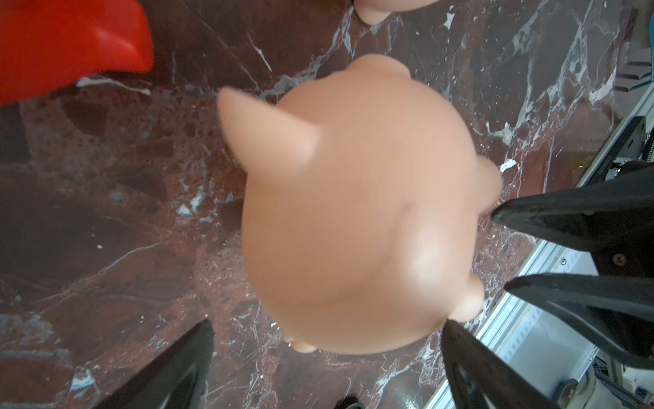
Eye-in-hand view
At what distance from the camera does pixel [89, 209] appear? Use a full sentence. The distance from the camera to pixel [89, 209] is 11.5 cm.
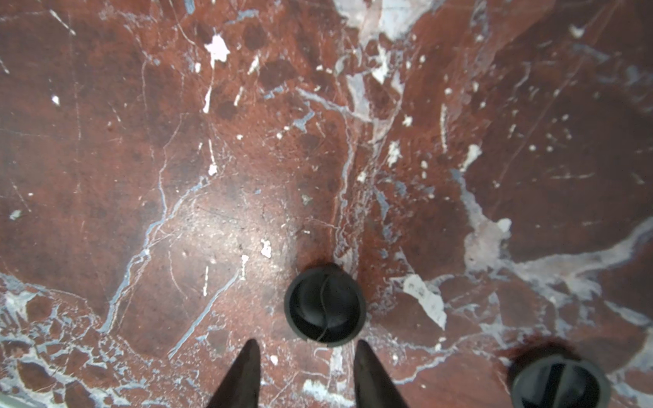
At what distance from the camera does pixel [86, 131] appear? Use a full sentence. The distance from the camera to pixel [86, 131] is 11.2 cm.
